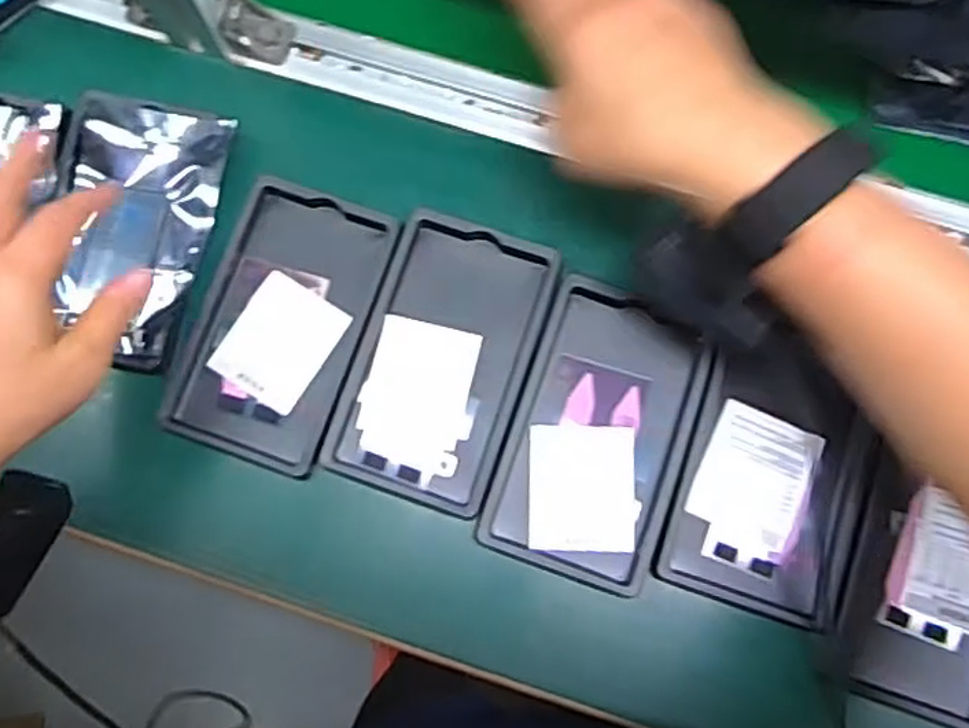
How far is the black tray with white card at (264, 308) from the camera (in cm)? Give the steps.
Edges: (328, 195), (230, 453)
Actual size ≈ 16.1 cm
Apparent size = √((328 − 230)² + (453 − 195)²) = 276 px
Focal length ≈ 830 px
Distance from the camera = focal length × actual size ÷ apparent size = 830 × 16.1 ÷ 276 = 48.4 cm
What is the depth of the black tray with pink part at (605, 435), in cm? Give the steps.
Edges: (644, 307), (553, 571)
Actual size ≈ 15.7 cm
Apparent size = √((644 − 553)² + (571 − 307)²) = 279 px
Distance from the camera = focal length × actual size ÷ apparent size = 830 × 15.7 ÷ 279 = 46.7 cm
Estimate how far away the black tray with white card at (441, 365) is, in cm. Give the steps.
Edges: (488, 227), (395, 494)
Actual size ≈ 16.3 cm
Apparent size = √((488 − 395)² + (494 − 227)²) = 283 px
Distance from the camera = focal length × actual size ÷ apparent size = 830 × 16.3 ÷ 283 = 47.8 cm
